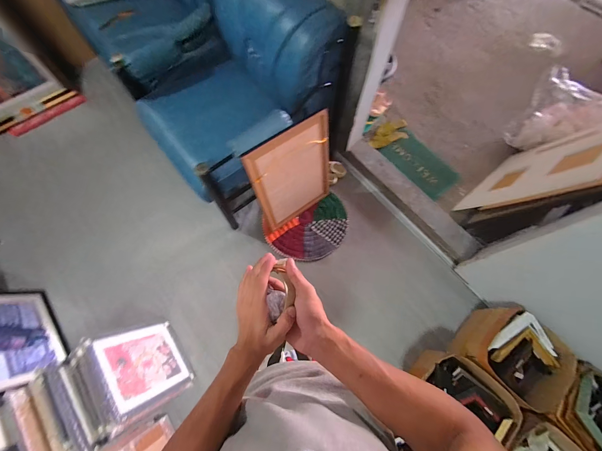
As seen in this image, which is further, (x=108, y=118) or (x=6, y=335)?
(x=108, y=118)

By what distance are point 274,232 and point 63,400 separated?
102.6 cm

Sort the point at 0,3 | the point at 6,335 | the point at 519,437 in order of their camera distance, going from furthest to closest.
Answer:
1. the point at 0,3
2. the point at 6,335
3. the point at 519,437

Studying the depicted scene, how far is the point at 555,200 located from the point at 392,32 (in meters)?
0.982

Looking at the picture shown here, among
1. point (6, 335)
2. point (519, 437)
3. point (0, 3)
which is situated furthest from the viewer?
point (0, 3)

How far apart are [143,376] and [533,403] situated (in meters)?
1.564

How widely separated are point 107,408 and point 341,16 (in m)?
1.554

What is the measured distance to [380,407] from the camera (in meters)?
0.324

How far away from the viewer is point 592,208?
3.170ft

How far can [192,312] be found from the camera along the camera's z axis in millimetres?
1349

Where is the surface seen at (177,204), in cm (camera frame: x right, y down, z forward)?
(-70.4, -11.8, 150.3)

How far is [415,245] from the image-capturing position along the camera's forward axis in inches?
56.80

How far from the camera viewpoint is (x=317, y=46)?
949mm

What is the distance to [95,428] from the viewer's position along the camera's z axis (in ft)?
2.752

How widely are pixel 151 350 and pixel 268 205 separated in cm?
82.3

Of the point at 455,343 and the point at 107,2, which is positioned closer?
the point at 455,343

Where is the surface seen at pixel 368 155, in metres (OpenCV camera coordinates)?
(0.414, -0.427, 1.609)

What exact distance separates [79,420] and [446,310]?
1566mm

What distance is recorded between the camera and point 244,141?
1024mm

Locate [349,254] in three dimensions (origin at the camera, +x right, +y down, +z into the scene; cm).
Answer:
(27.0, 16.3, 146.1)

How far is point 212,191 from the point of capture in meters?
1.180

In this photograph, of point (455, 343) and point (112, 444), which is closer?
point (112, 444)

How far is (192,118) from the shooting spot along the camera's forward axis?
4.238 feet
